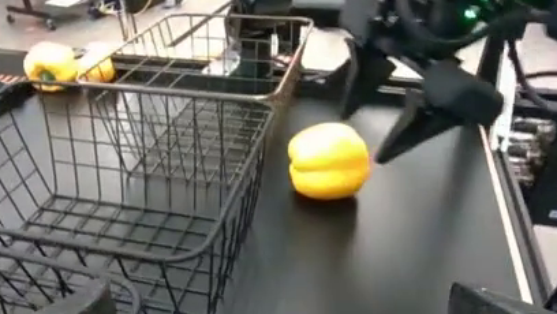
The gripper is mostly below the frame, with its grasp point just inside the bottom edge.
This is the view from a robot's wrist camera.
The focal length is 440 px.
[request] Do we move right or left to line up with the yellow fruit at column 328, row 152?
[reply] Right
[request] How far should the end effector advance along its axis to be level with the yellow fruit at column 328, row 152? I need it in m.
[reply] ~0.354 m
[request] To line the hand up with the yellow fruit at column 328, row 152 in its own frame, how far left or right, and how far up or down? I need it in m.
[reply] Right: 0.073 m / down: 0.032 m
